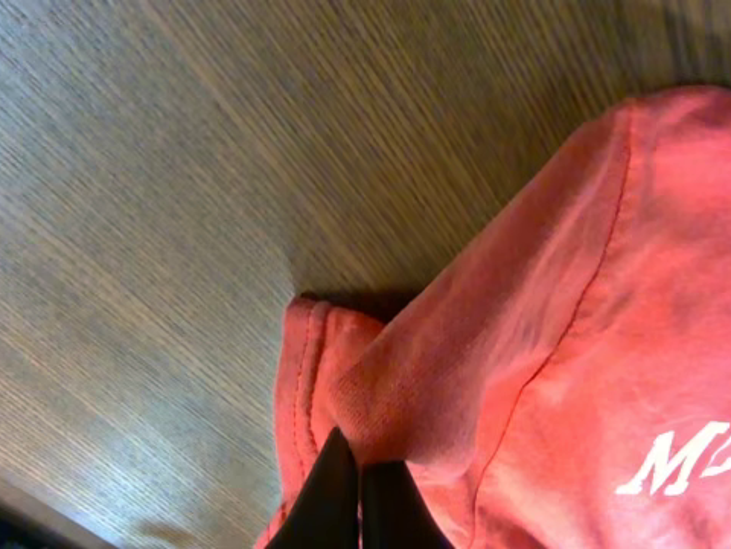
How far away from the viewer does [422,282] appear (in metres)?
0.172

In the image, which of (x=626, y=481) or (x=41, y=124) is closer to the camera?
(x=41, y=124)

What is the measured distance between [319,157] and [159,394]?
117 mm

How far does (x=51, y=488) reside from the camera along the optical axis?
0.736 ft

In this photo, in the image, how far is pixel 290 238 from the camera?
0.163 m

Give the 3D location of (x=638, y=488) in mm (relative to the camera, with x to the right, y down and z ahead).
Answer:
(115, 90, 206)

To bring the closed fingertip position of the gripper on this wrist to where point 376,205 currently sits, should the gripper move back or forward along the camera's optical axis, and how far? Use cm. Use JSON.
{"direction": "forward", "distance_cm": 6.2}

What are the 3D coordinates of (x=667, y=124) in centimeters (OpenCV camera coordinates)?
(8.7, -4.3, 14.1)

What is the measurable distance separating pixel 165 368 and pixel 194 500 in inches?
3.15

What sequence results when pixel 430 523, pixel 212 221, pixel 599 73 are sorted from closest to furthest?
pixel 430 523
pixel 599 73
pixel 212 221

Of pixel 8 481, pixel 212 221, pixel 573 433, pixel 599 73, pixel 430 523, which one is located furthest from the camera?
pixel 8 481

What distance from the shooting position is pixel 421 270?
16.9cm

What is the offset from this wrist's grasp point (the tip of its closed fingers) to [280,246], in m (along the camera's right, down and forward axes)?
(-0.027, -0.043, 0.069)

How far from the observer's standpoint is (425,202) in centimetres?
15.7

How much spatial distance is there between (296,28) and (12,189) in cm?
10.3

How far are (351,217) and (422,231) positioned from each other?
2.4cm

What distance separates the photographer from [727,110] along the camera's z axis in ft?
0.459

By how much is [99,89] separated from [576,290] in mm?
159

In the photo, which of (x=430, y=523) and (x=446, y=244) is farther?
(x=446, y=244)

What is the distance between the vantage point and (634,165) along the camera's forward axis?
146 mm

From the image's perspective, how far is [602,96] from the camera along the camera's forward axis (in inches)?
5.58

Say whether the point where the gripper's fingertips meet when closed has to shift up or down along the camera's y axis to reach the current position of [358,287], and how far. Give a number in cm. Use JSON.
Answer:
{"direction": "up", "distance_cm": 2.9}

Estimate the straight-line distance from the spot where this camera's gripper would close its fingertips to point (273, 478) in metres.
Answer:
0.145

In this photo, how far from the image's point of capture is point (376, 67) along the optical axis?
5.41 inches

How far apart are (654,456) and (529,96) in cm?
15.4

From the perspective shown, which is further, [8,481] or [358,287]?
[8,481]

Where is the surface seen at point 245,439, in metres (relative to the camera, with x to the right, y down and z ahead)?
(-0.051, 0.070, 0.209)
